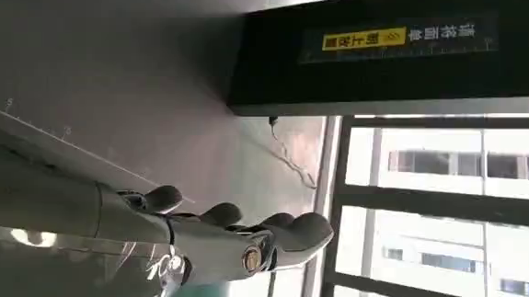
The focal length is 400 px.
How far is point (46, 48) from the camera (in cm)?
29.6
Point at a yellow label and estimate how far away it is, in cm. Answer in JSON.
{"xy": [385, 37], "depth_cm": 44.4}
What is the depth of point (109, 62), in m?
0.353
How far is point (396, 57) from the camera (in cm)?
42.7
